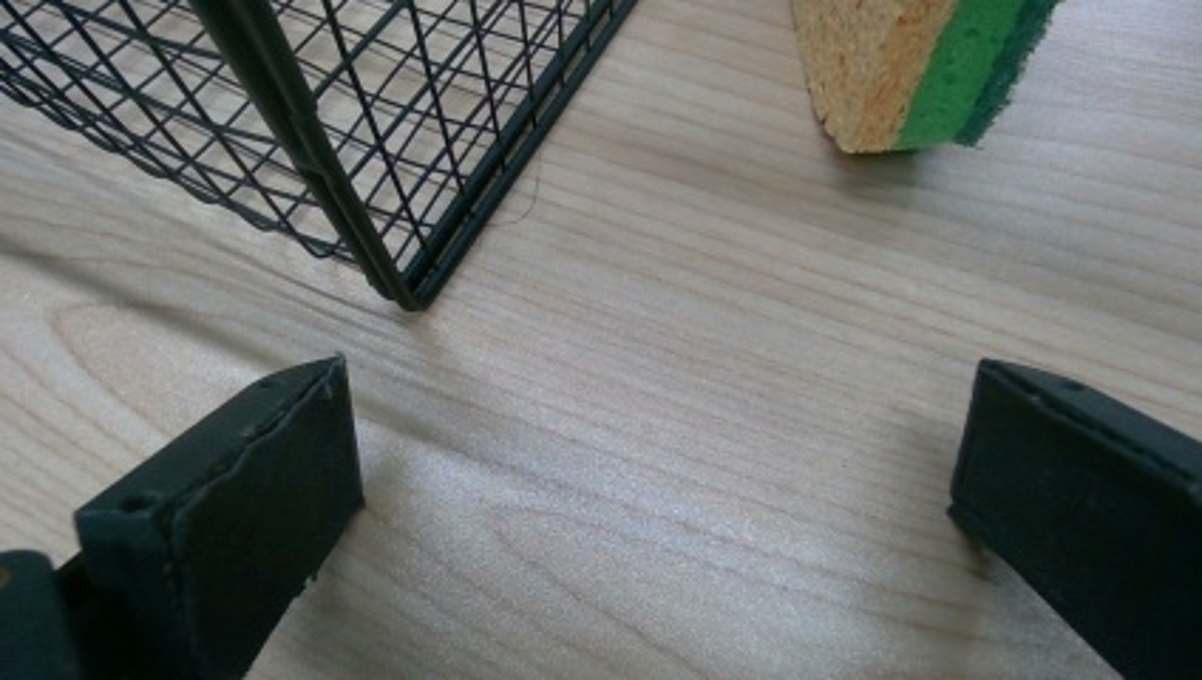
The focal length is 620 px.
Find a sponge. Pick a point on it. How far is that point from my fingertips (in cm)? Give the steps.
Where the fingertips would meet: pixel (648, 387), depth ≈ 11.2 cm
Sponge: pixel (917, 63), depth ≈ 10.1 cm
Forward = object depth - fingertip depth = 10.1 - 11.2 = -1.1 cm
Right of the fingertips ≈ 4.4 cm
Down from the fingertips ≈ -5.4 cm
Straight-line distance = √(forward² + right² + down²) = √((-1.1)² + 4.4² + (-5.4)²) = 7.1 cm
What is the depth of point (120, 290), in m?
0.113
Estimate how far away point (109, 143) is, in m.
0.128
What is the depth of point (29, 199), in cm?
12.3
